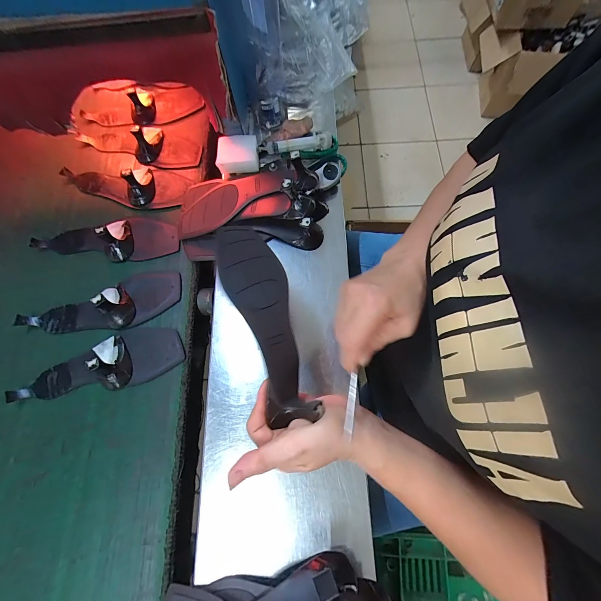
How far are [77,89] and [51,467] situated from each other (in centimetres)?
51.6

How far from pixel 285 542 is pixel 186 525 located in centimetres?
16.9

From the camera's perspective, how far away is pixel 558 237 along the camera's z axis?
0.567 ft

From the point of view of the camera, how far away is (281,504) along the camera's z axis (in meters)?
0.326

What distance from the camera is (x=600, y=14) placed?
4.519 ft

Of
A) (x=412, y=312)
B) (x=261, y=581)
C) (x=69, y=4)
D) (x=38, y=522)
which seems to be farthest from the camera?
(x=69, y=4)

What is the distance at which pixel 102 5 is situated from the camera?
376 millimetres

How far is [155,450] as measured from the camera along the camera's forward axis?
0.366 metres

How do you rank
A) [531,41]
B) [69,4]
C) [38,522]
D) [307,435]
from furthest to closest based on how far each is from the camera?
1. [531,41]
2. [69,4]
3. [38,522]
4. [307,435]

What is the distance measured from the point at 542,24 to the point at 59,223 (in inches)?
86.43

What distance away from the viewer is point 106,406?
1.262 ft

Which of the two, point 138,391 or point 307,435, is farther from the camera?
point 138,391

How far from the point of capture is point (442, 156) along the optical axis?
153.9 centimetres

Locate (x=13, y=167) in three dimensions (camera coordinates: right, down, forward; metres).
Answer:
(-0.555, -0.258, 0.547)

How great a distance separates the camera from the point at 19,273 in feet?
1.512

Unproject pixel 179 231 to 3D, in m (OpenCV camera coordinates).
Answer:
(-0.194, -0.109, 0.450)

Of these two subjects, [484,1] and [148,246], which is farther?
[484,1]

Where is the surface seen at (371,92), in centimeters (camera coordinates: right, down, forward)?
(42.2, -124.3, 168.4)

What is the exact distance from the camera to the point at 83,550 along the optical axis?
335 millimetres

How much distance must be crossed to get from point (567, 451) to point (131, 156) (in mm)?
682

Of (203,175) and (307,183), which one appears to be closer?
(307,183)

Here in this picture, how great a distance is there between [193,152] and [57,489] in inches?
21.49

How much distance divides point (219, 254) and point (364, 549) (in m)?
0.356
